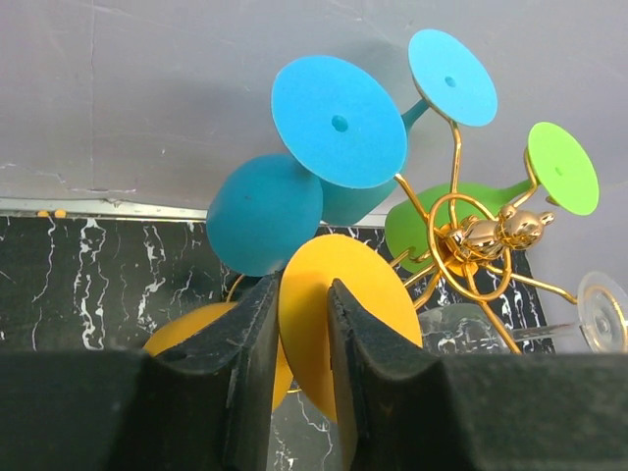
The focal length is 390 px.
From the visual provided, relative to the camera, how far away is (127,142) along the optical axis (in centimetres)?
35.7

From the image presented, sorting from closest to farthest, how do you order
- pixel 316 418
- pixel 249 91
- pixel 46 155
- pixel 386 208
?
pixel 249 91 < pixel 46 155 < pixel 316 418 < pixel 386 208

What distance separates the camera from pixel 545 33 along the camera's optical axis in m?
0.314

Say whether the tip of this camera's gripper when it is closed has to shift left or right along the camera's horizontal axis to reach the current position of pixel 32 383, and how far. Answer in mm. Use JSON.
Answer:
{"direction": "left", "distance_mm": 22}

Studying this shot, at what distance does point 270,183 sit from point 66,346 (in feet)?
0.905

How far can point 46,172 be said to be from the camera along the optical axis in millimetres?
375

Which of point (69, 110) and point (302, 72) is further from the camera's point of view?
point (69, 110)

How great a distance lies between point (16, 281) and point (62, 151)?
13.3 centimetres

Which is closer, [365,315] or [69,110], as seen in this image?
[365,315]

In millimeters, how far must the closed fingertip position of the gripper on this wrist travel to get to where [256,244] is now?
126

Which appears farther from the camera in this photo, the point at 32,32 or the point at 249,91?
the point at 249,91

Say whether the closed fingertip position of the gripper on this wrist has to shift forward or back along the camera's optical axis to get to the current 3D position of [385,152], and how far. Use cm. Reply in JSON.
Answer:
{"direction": "forward", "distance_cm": 4.7}

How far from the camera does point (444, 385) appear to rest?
3.4 centimetres

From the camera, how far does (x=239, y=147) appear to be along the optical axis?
391 mm

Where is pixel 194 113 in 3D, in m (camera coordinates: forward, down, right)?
(0.335, -0.109, -0.098)

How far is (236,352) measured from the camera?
0.077 meters

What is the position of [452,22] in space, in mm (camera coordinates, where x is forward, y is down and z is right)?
(288, -164, 111)

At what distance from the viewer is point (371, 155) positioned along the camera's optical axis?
192 mm

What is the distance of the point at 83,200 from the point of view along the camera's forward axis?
416mm

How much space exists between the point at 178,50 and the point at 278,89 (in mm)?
137

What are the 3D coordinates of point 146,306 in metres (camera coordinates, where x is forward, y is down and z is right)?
(0.408, 0.073, -0.171)

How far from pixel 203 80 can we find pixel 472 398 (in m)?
0.318

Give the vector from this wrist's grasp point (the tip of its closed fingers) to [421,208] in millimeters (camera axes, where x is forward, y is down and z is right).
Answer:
(68, -36, 66)

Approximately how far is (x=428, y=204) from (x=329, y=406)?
0.874 ft

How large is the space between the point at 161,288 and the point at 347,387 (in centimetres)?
38.1

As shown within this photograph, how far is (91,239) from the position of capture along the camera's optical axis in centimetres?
40.6

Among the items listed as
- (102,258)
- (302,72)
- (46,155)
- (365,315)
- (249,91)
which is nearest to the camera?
(365,315)
